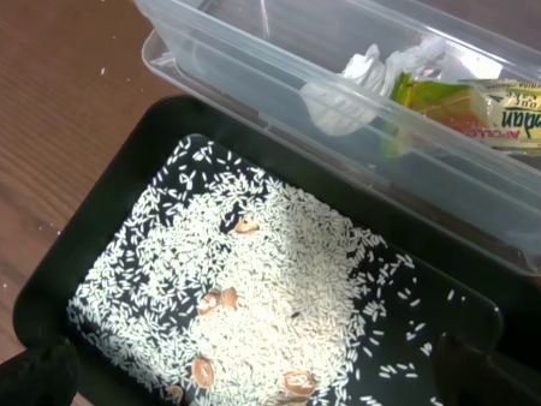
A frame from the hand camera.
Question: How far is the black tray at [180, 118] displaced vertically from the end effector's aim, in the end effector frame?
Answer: 1.4 cm up

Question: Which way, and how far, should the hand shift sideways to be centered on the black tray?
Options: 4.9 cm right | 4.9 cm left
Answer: 4.9 cm left

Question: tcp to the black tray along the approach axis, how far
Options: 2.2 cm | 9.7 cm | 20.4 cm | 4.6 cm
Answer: 20.4 cm

